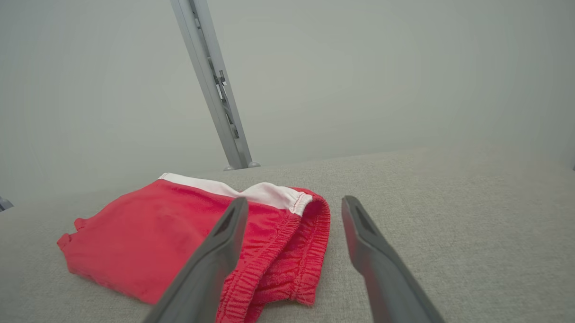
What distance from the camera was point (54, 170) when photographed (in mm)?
774

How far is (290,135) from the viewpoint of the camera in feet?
2.19

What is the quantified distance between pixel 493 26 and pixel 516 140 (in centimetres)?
30.7

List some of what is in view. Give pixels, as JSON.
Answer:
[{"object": "garment", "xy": [188, 240]}]

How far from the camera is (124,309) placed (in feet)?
0.59

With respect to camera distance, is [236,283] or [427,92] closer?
[236,283]

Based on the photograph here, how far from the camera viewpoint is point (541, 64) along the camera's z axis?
518 mm

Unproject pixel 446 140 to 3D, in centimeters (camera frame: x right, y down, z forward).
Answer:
(43.1, -5.7, 62.8)

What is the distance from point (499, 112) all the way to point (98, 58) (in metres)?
1.02

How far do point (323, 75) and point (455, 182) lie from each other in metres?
0.41

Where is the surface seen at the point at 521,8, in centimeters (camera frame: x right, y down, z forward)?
(48.9, -32.3, 47.7)

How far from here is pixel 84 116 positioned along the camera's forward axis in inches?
26.56

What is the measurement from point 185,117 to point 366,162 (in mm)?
516

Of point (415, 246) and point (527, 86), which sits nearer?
point (415, 246)

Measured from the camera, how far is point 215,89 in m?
0.63

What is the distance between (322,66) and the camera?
0.58m

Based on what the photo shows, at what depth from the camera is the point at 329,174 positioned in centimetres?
33.6

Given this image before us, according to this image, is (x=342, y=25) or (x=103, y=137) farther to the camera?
(x=103, y=137)
